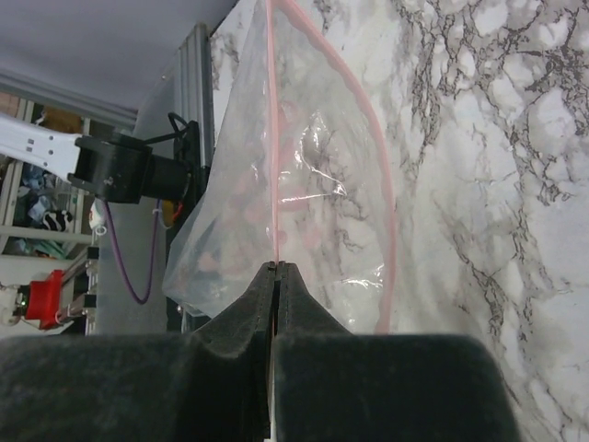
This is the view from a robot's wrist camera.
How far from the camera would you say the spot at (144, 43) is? 65.2 centimetres or so.
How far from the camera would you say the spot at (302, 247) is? 35.0 centimetres or so.
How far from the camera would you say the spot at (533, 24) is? 22.6 centimetres or so.
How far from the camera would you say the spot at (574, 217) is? 19.6 centimetres or so.
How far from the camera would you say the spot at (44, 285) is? 100.0 centimetres or so.
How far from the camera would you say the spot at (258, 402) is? 6.1 centimetres or so.
